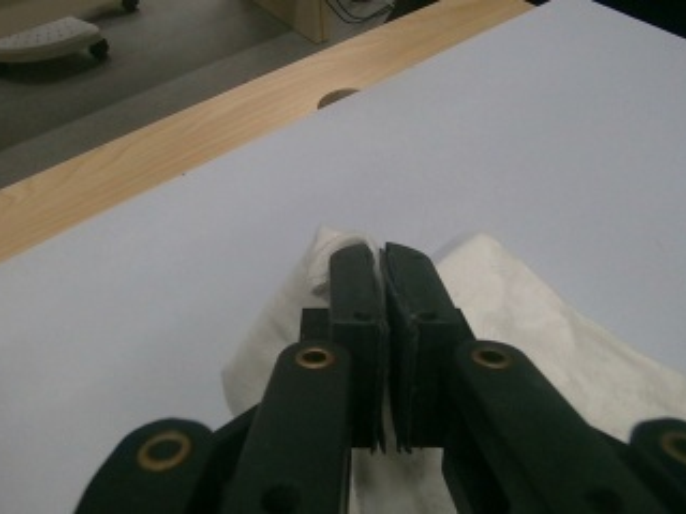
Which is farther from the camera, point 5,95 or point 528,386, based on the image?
point 5,95

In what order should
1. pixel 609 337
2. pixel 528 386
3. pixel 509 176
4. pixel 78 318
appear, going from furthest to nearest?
pixel 509 176 > pixel 78 318 > pixel 609 337 > pixel 528 386

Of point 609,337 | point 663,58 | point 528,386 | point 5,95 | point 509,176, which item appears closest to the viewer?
point 528,386

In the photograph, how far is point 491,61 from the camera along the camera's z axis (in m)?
0.371

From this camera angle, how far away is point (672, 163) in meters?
0.294

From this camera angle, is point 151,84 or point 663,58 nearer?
point 663,58

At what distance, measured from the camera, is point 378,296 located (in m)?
0.093

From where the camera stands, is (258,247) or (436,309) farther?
(258,247)

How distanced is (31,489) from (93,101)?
1.466 meters

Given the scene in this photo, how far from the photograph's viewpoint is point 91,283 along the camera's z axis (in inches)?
9.89

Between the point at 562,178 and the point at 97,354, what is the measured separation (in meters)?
0.282

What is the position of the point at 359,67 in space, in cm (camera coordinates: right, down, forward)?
(1.4, -16.8, 40.9)

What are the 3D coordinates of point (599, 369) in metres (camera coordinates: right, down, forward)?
(0.113, 0.050, 0.207)

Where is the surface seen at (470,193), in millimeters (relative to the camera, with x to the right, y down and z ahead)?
(77, -38, 283)

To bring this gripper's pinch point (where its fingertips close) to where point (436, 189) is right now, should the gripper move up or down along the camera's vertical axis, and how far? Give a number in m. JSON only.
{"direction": "up", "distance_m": 0.048}

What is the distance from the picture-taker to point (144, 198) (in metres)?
0.290

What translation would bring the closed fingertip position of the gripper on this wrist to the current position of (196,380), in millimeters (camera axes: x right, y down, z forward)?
(-76, 52, 103)

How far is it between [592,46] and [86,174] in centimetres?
41.0

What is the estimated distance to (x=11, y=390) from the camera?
21.5 centimetres

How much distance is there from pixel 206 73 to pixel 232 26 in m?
0.295

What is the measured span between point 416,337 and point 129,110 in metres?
1.498

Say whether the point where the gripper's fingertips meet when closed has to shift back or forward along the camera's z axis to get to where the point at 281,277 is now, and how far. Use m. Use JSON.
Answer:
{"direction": "forward", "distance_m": 0.137}

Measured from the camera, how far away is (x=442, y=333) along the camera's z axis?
0.264 feet

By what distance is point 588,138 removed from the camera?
312mm

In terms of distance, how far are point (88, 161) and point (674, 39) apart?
47.5 cm

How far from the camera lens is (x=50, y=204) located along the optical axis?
1.042ft

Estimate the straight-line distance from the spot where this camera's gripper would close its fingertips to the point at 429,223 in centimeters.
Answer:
16.5
